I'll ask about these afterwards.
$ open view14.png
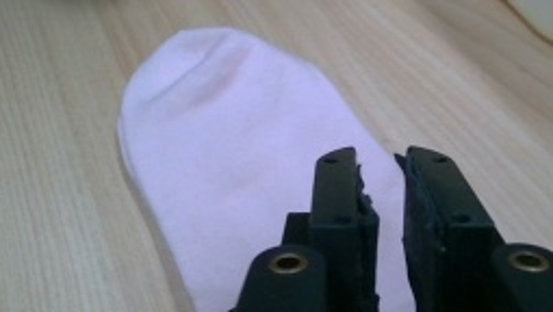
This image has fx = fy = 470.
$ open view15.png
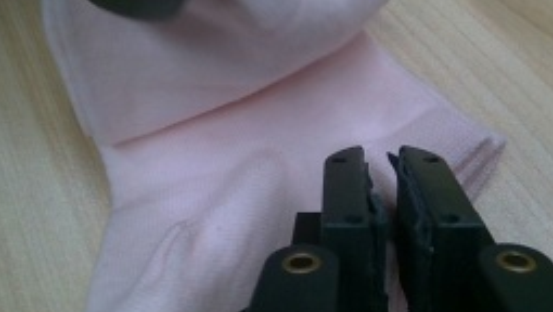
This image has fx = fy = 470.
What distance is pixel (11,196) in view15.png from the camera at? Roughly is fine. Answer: 14 centimeters.
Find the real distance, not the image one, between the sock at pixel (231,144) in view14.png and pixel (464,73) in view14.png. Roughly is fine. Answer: 10 centimeters.
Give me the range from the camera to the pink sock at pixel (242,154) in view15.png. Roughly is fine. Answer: 11 centimeters.
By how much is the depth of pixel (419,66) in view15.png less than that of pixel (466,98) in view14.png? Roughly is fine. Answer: 5 centimeters.
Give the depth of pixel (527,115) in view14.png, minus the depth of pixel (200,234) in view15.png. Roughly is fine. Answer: 8 centimeters.
